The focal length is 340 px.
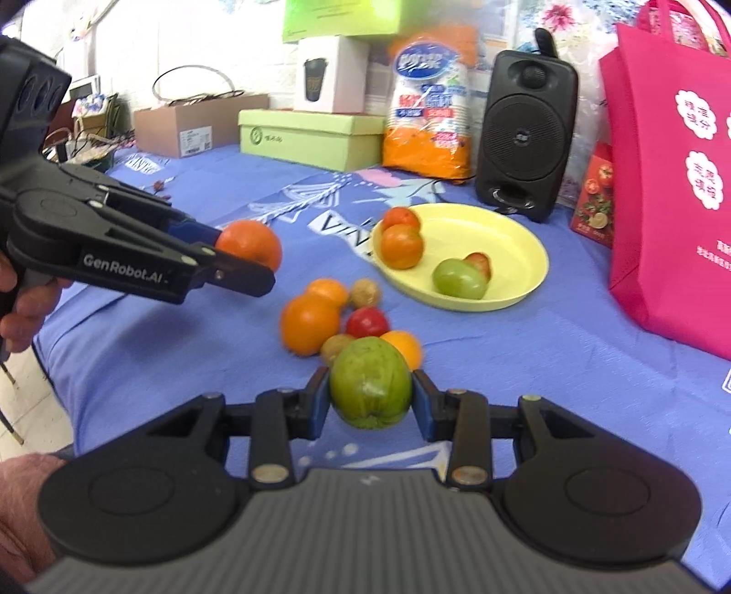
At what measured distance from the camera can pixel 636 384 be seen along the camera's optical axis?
0.695 feet

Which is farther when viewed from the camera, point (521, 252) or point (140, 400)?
point (521, 252)

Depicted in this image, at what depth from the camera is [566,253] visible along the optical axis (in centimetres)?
35.9

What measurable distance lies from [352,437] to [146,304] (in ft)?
0.721

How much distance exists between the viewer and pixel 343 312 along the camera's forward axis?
0.880 ft

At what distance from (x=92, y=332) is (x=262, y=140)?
49.2cm

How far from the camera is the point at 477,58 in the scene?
45.1 centimetres

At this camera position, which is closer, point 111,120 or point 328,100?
point 328,100

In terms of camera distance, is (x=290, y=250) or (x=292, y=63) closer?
(x=290, y=250)

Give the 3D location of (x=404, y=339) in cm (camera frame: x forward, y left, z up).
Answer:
(21.3, -2.3, -3.0)

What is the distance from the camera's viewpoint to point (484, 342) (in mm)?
250

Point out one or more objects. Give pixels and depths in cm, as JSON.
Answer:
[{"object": "green fruit", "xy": [370, 383], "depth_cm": 11.9}, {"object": "counter", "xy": [594, 365], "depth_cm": 23.1}]

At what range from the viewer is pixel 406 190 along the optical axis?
1.572 ft

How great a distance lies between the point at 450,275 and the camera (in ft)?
0.891

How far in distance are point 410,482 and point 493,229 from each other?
38.0 cm

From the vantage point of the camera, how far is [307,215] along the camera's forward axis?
0.392 metres

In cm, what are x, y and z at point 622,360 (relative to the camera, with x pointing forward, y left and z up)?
(23.4, -22.5, -6.1)

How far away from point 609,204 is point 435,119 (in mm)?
292
